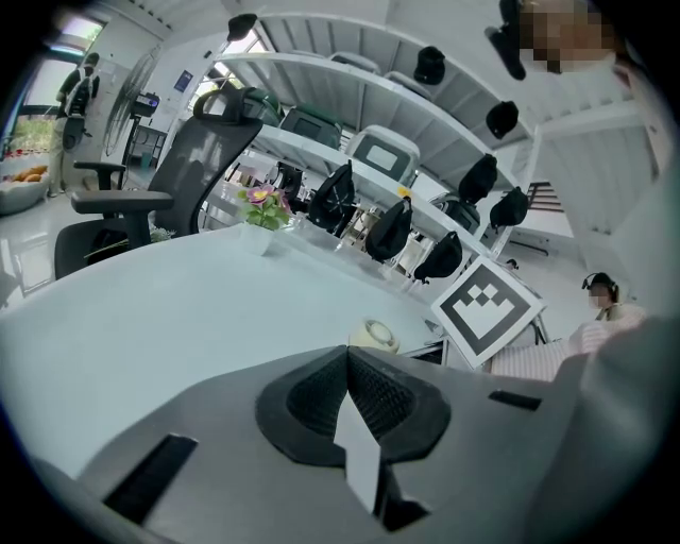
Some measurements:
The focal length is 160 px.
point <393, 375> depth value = 7.0 centimetres.
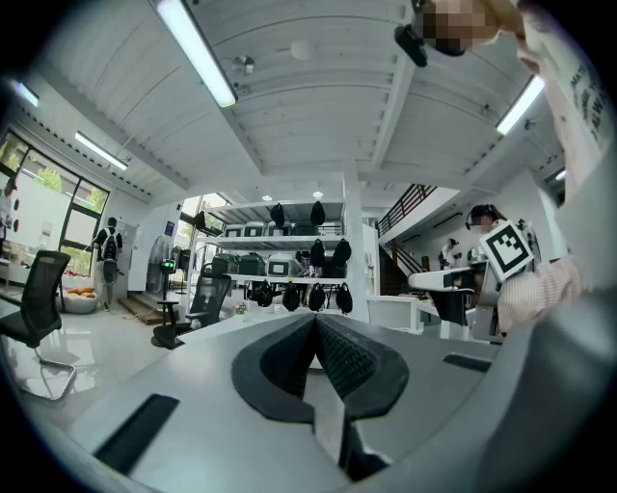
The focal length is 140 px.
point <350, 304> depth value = 119.8 centimetres.
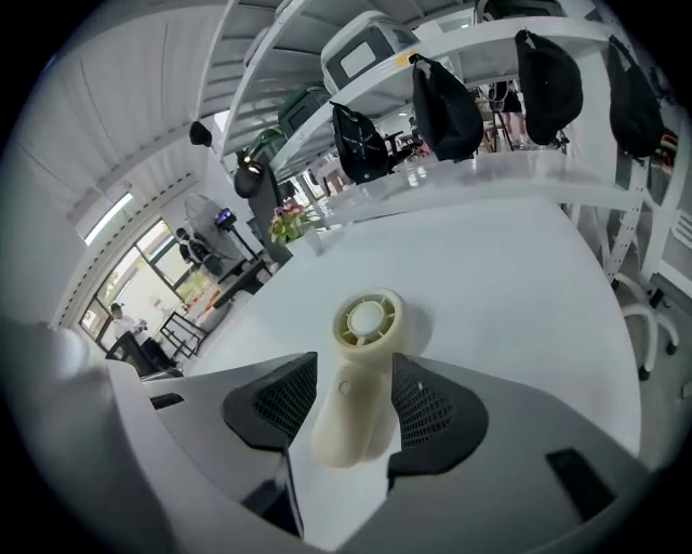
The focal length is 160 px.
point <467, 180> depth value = 42.2 centimetres.
